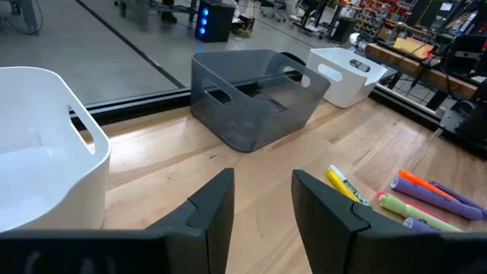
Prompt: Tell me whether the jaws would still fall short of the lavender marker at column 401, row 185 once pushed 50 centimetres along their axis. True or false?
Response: False.

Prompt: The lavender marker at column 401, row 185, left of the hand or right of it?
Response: Right.

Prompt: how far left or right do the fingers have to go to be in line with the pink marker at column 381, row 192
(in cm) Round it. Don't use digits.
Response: Right seventeen centimetres.

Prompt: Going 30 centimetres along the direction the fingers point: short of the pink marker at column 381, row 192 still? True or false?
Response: False.

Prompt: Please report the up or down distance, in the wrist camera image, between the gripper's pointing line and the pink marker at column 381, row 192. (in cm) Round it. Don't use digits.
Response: Down thirteen centimetres.

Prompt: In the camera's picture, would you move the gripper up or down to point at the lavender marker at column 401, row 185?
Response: Down.

